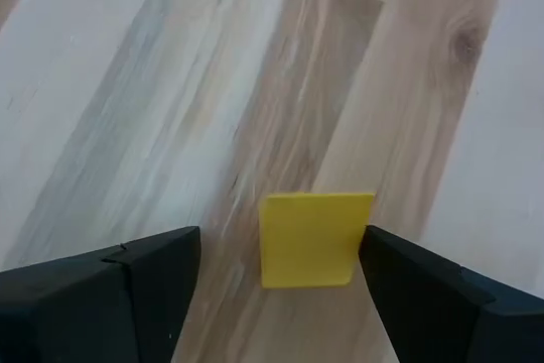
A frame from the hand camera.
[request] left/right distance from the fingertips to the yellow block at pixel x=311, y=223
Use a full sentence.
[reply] The arm's lateral step to align the jaws with the yellow block at pixel x=311, y=223 is 10 mm to the right.
